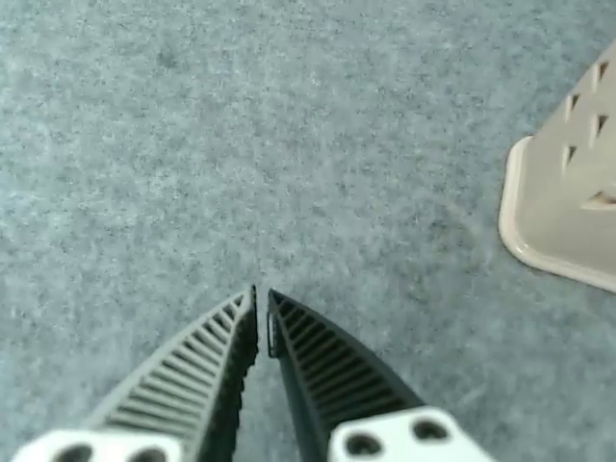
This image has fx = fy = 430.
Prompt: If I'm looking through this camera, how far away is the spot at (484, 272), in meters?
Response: 0.185

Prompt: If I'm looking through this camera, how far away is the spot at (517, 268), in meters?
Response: 0.187

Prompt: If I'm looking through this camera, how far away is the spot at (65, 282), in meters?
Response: 0.172

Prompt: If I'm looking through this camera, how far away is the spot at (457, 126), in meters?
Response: 0.219

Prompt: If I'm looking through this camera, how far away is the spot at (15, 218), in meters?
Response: 0.182

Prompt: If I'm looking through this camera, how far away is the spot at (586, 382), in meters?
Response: 0.168

